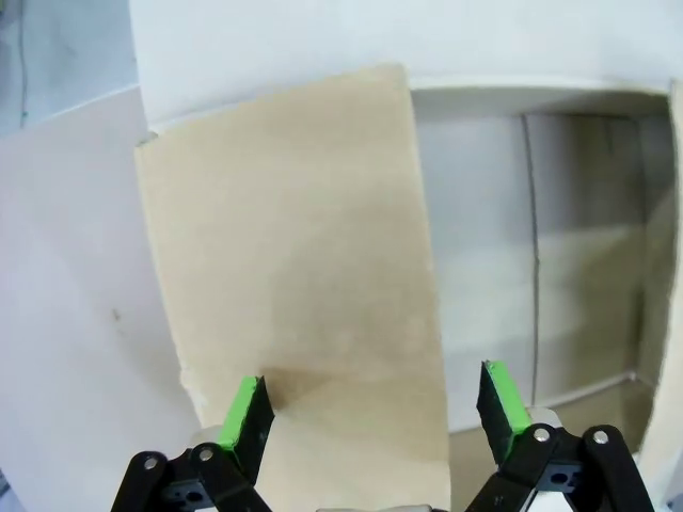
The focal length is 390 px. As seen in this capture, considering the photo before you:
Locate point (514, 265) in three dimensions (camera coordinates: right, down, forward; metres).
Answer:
(0.130, 0.002, 0.272)

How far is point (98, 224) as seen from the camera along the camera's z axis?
260mm

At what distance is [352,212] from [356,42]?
0.084m

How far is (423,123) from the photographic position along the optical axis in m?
0.251

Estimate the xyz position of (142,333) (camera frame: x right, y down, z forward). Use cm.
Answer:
(-15.8, 5.7, 27.7)

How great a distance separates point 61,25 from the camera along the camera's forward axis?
22.4cm

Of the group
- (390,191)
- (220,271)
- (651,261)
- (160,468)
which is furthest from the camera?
(651,261)

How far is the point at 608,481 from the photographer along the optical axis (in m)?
0.067

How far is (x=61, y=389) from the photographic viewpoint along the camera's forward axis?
0.286 meters

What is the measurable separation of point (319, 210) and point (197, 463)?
84mm

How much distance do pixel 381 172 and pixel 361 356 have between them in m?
0.062

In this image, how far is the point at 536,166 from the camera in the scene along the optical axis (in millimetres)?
257

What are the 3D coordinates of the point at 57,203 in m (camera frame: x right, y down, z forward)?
(-0.233, -0.048, 0.255)

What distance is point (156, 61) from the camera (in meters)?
0.143

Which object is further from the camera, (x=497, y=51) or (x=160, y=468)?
(x=497, y=51)

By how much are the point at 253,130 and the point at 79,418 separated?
0.340 metres

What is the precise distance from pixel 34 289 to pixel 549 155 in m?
0.442

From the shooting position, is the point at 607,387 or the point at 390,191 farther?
the point at 607,387

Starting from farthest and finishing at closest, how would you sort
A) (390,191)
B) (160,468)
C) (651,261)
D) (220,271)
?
1. (651,261)
2. (220,271)
3. (390,191)
4. (160,468)

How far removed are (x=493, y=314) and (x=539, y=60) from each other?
18.7cm

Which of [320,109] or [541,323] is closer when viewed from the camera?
[320,109]

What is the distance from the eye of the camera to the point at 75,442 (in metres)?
0.298

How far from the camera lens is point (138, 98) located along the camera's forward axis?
24.3cm
